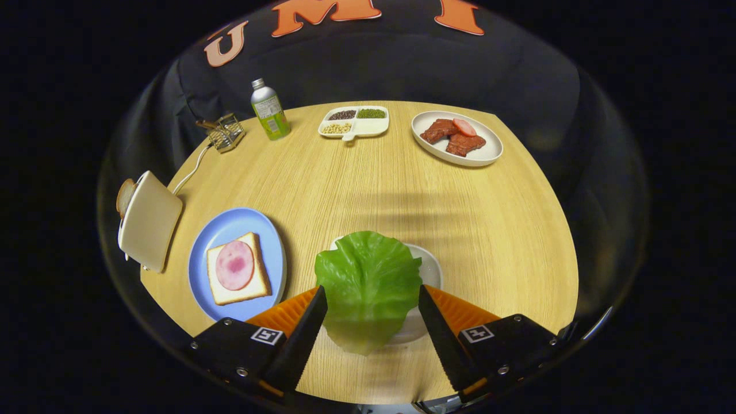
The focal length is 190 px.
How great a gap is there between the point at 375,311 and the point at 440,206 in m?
0.20

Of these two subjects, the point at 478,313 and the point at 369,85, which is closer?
the point at 478,313

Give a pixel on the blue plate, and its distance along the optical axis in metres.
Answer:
(236, 229), 0.258 metres

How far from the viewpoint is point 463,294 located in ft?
0.67

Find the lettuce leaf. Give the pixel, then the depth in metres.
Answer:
(369, 282), 0.148 metres

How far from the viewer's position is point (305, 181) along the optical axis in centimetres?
31.9

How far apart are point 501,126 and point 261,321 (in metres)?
0.68

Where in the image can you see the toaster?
[148, 221]

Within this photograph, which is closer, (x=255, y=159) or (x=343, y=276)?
(x=343, y=276)

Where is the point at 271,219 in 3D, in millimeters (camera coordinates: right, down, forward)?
(-165, 9, 280)

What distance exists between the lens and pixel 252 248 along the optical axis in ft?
0.75

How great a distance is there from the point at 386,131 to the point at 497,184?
26.3 cm

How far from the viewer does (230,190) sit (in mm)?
326

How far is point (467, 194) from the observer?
0.28 metres

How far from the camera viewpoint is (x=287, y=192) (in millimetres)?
309

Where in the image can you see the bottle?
(270, 110)

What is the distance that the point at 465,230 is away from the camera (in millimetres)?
252

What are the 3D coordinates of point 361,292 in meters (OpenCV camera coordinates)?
(-0.009, 0.074, 0.143)

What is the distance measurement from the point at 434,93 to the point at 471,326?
27.58 inches

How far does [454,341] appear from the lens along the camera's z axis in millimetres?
67

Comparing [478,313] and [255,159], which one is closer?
[478,313]
